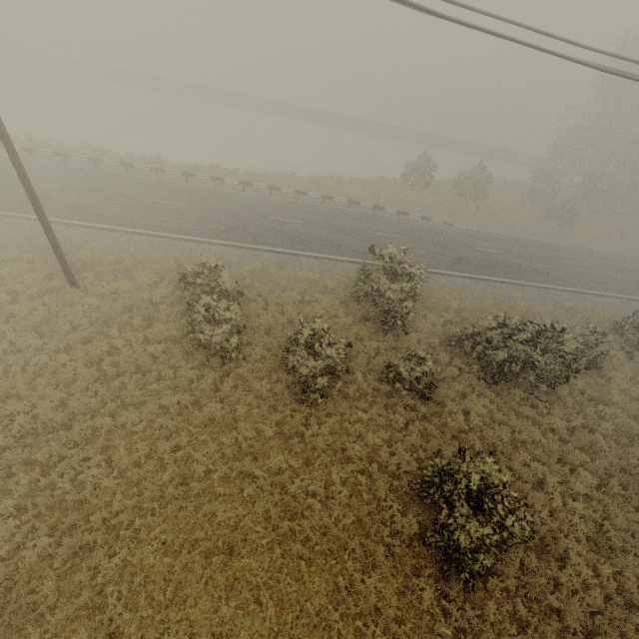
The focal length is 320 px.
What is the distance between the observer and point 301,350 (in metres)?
10.8

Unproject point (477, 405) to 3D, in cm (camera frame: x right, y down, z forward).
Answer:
(617, 337, 1245)

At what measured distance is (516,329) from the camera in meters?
13.2

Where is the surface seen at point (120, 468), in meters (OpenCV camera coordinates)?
(-5.77, 4.32, 9.25)

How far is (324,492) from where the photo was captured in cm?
971

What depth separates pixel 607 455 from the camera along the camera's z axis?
12.3 metres

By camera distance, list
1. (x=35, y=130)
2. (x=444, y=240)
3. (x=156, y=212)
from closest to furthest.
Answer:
(x=156, y=212)
(x=444, y=240)
(x=35, y=130)

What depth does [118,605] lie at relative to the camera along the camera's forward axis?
6949 millimetres

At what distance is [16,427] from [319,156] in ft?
114

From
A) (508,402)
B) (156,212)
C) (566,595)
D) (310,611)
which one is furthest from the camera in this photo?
(156,212)

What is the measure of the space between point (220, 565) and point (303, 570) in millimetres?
2096

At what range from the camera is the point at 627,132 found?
30.3 metres

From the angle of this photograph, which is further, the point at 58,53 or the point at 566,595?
the point at 58,53

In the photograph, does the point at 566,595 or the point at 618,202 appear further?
the point at 618,202

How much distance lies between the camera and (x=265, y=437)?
35.0ft

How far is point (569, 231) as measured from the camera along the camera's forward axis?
2977 centimetres

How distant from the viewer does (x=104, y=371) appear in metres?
11.4
